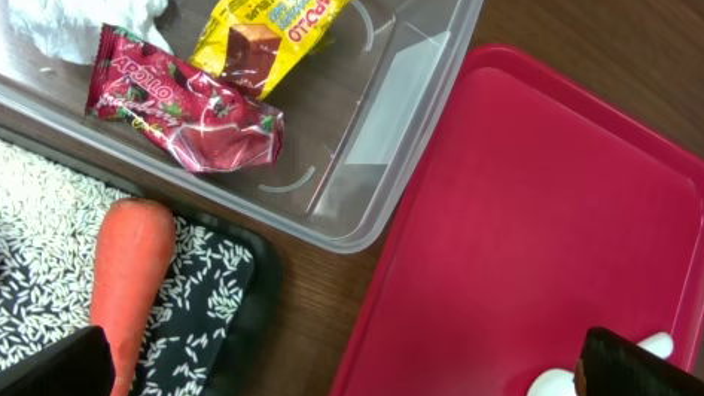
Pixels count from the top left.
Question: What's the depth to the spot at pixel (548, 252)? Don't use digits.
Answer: Thirty-eight centimetres.

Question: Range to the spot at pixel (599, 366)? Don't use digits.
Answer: Nine centimetres.

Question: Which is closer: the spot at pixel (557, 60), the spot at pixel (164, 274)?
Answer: The spot at pixel (164, 274).

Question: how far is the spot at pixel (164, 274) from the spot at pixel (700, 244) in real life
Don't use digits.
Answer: Forty-four centimetres.

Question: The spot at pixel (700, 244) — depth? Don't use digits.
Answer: Forty-three centimetres.

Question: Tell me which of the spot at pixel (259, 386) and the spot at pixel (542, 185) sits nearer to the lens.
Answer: The spot at pixel (259, 386).

